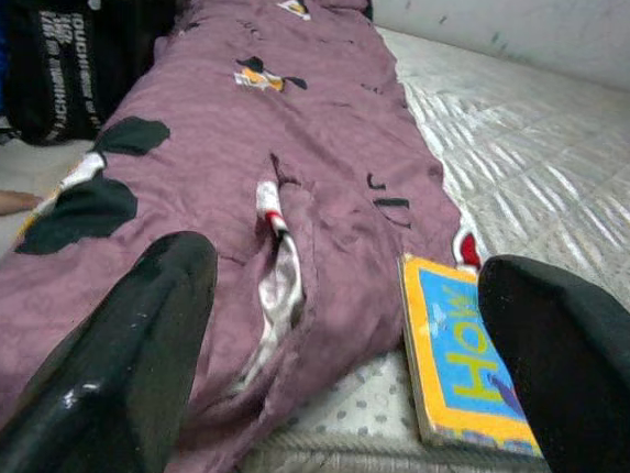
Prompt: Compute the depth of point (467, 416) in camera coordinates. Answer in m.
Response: 0.293 metres

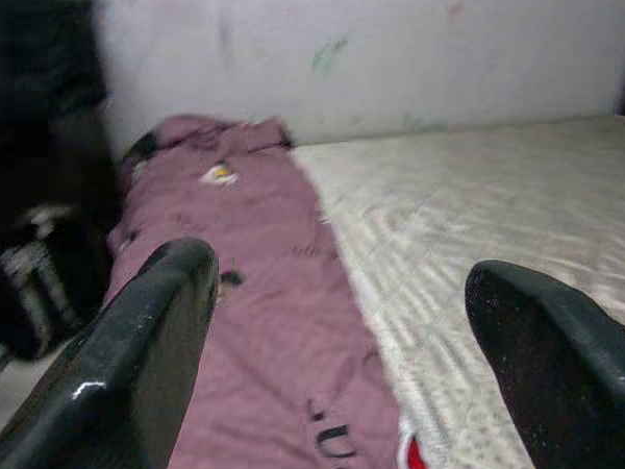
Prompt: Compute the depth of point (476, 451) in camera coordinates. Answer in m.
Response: 0.472 metres

